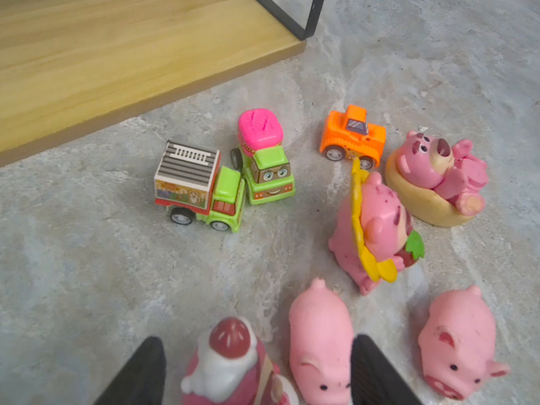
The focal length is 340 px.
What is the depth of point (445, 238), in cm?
22.1
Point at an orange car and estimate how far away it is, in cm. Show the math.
Position in the image: (351, 137)
Endpoints: (324, 127), (384, 144)
Apparent span = √((384 - 324)² + (144 - 127)²) = 62 px
Actual span ≈ 4.2 cm
Distance from the camera = focal length · actual span / apparent span = 340 · 4.2 / 62 = 23.0 cm
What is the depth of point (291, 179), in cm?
20.6
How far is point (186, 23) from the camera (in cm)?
28.8
